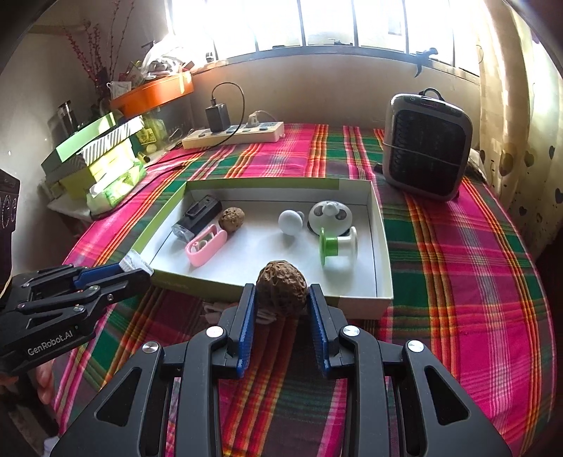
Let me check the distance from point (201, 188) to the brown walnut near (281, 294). 221 mm
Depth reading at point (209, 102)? 575 mm
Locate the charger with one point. (218, 118)
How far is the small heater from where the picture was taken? 200 mm
